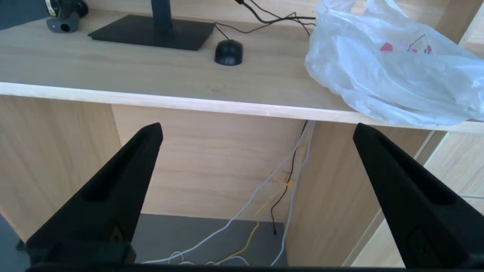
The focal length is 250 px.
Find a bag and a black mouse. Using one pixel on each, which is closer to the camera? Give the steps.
Bag: pixel (405, 76), depth: about 27.4 cm
Black mouse: pixel (229, 51), depth: about 44.3 cm
Comparison: 27.4 < 44.3
Closer: bag
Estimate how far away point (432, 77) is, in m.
0.256
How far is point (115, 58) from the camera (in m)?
0.433
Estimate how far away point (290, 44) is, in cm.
56.7
